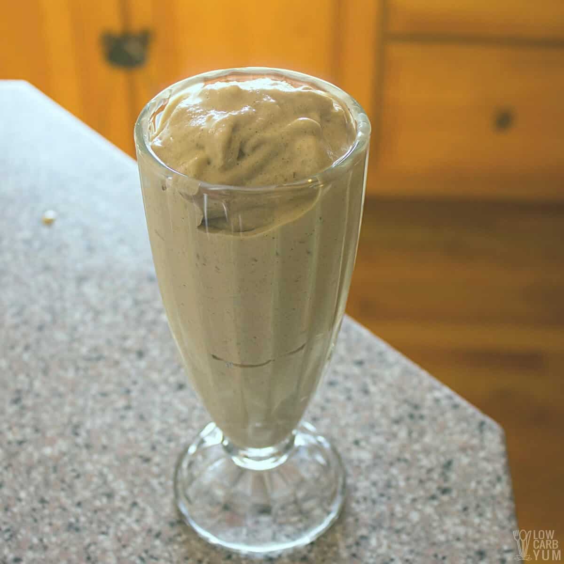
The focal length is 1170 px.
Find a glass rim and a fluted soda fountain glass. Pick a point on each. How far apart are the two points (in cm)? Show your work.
Glass rim: at (252, 71), depth ≈ 47.5 cm
Fluted soda fountain glass: at (256, 328), depth ≈ 44.7 cm
Difference across the image ≈ 10.3 cm
Depth difference = 47.5 - 44.7 = 2.8 cm
Straight-line distance = √(difference across the image² + depth difference²) = √(10.3² + 2.8²) = 10.7 cm
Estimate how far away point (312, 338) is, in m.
0.47
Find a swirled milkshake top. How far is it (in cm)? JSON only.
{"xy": [252, 132], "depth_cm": 42.3}
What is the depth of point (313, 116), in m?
0.43
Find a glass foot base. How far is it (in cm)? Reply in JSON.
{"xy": [259, 492], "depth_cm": 52.0}
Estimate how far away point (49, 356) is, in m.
0.57
